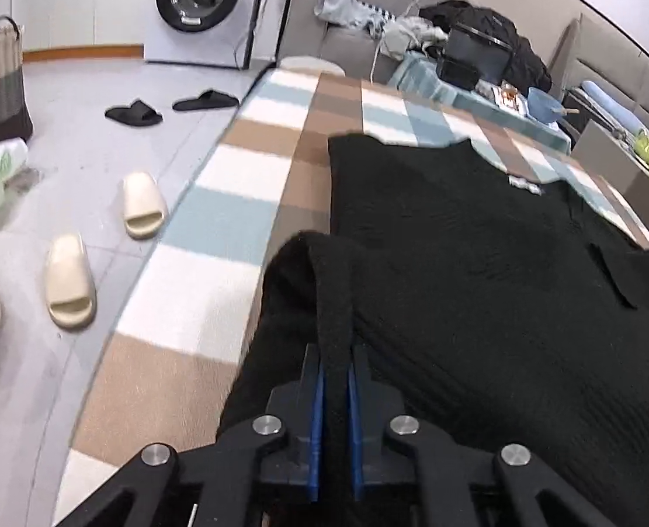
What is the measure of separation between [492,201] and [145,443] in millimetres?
357

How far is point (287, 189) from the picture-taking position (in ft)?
1.020

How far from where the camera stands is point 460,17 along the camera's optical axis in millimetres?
1745

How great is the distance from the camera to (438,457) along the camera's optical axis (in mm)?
67

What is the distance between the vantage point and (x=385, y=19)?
5.691 ft

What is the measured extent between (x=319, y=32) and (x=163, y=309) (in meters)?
1.976

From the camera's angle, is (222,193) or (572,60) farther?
(572,60)

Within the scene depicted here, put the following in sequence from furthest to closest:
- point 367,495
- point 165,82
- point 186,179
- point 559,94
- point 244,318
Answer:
point 559,94
point 165,82
point 186,179
point 244,318
point 367,495

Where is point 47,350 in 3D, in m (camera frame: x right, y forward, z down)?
(-0.653, 0.642, 0.205)

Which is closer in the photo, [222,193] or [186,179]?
[222,193]

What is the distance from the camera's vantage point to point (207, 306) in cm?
21.4

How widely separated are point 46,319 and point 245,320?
811 millimetres

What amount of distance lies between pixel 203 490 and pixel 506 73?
1972 mm

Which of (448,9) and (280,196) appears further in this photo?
(448,9)

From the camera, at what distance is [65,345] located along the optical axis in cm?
66.8

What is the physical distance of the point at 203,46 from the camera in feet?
6.314

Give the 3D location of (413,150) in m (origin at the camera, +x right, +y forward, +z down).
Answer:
(0.098, 0.373, -0.124)

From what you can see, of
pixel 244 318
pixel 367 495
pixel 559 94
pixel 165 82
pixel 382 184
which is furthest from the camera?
pixel 559 94

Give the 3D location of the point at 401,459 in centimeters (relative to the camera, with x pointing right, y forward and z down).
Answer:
(1.7, 7.1, 4.4)

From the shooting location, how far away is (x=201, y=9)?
176.1cm

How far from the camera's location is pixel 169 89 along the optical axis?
1700 mm

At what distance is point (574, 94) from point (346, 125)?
3.050 meters

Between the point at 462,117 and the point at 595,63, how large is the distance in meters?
3.075
